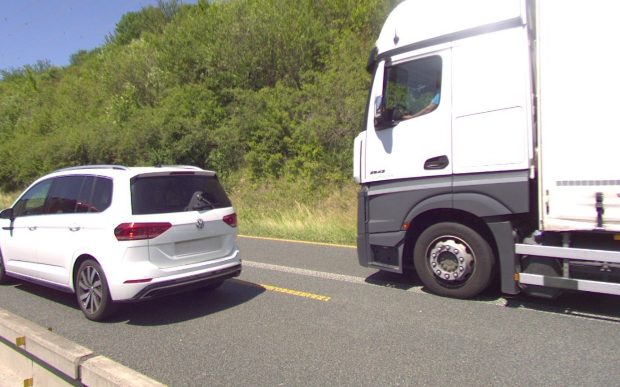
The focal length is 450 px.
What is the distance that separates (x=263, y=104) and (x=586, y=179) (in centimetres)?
1346

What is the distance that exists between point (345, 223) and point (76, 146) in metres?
22.2

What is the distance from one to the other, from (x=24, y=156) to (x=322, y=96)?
23.4 meters

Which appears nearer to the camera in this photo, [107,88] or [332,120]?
[332,120]

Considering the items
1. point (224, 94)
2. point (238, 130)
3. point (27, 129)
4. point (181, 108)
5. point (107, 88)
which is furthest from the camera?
point (27, 129)

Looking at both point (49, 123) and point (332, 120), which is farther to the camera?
point (49, 123)

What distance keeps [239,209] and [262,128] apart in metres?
13.5

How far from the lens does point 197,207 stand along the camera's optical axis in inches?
172

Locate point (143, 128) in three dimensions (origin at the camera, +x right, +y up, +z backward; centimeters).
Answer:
(-751, 283, -1976)

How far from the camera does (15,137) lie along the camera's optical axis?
3115 cm

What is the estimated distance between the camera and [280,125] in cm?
1618

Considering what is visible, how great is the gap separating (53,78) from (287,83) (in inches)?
1828

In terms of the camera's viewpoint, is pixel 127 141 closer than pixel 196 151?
No

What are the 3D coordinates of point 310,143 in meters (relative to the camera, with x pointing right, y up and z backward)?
(0.00, 1.75, -16.46)

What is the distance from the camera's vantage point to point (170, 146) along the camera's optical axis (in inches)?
750

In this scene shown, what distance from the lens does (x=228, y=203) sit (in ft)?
12.8

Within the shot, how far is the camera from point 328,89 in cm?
1563

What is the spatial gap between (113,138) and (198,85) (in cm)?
493

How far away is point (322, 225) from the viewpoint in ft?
12.6

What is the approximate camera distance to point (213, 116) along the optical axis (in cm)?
1911

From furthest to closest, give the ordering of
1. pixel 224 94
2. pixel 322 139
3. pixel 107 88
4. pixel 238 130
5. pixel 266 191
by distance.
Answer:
1. pixel 107 88
2. pixel 224 94
3. pixel 238 130
4. pixel 322 139
5. pixel 266 191

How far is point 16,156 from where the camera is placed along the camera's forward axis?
94.3 feet

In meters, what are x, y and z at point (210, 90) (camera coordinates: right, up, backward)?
(-4.83, 4.88, -21.54)
